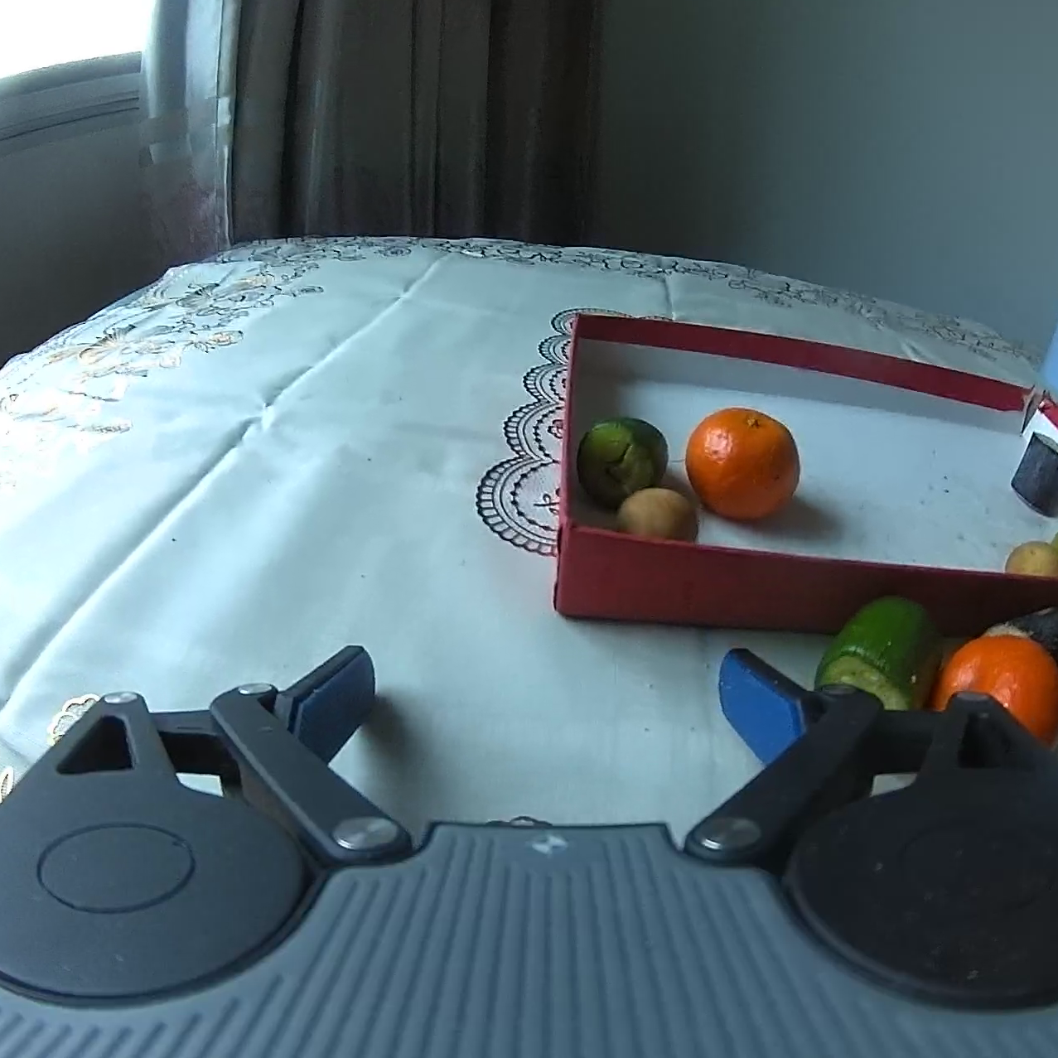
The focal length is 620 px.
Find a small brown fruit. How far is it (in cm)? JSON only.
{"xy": [658, 514], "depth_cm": 19.2}
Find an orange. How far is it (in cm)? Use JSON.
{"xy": [743, 462], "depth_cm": 21.0}
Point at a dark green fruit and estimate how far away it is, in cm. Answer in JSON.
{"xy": [620, 462], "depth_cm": 21.6}
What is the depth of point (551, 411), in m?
0.295
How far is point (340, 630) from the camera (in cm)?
17.1
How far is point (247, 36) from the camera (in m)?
0.492
